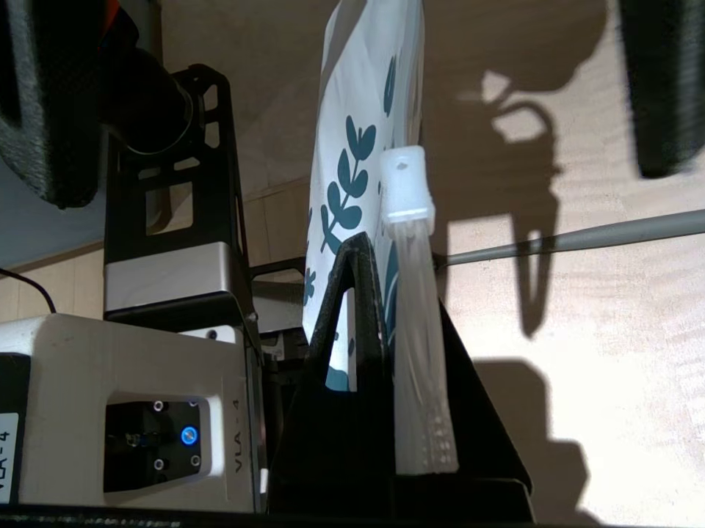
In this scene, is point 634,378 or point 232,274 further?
point 232,274

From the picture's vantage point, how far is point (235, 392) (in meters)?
0.418

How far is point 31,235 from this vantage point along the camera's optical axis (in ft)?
3.844

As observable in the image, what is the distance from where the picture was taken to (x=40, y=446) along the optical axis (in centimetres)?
20.7

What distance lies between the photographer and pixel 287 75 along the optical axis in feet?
4.274

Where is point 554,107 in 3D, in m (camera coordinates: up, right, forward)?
(0.088, 0.114, 0.270)

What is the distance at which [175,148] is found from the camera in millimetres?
508

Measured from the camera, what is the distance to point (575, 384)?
0.754ft

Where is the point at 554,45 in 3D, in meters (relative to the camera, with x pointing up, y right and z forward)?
(0.129, 0.118, 0.281)

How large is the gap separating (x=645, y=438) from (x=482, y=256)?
0.111 metres

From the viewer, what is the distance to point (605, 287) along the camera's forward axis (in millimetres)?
238

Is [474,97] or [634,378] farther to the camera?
[474,97]

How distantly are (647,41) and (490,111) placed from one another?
0.227m

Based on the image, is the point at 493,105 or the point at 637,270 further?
the point at 493,105

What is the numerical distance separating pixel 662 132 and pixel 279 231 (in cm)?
113.6

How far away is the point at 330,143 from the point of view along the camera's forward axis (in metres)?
0.136

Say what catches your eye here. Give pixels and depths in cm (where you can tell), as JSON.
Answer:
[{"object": "toothbrush", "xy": [604, 233], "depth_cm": 23.9}, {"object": "slider", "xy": [406, 182]}, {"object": "bag", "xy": [362, 89], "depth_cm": 12.1}]

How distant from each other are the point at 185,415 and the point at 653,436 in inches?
15.10
